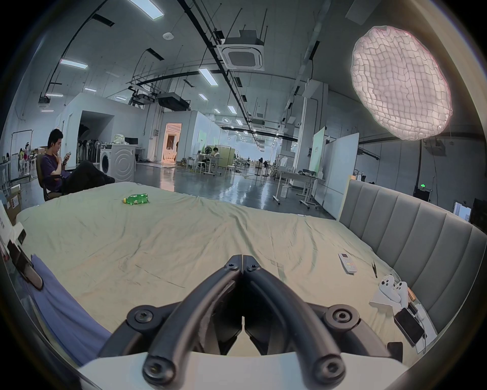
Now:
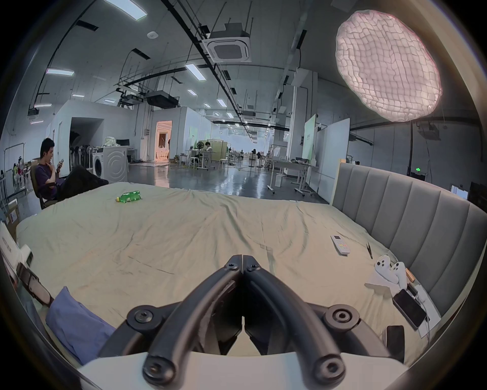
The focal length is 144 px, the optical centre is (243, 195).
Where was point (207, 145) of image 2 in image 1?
[215, 150]
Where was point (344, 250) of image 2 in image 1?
[351, 268]
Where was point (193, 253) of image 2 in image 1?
[204, 266]
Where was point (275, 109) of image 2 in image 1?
[284, 119]
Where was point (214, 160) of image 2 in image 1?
[221, 166]
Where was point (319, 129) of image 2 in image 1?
[327, 141]
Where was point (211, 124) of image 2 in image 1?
[220, 129]
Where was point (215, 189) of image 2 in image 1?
[220, 195]
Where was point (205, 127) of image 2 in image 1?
[214, 133]
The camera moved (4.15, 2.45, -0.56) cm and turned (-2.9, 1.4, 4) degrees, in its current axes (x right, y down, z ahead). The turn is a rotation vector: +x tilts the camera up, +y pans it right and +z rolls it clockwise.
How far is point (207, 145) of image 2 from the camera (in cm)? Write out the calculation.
Same point in image 1: (215, 150)
Lens distortion: small
Corrected for the turn = (215, 150) rotated by (2.9, -1.4, -4) degrees = (207, 144)
Parallax in y = 144 − 145 = -1 px, too small to triangulate
Estimated depth ≈ 637.6 cm
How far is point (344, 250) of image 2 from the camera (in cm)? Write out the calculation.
Same point in image 1: (351, 268)
Lens distortion: too large to triangulate
Estimated depth ≈ 45.2 cm
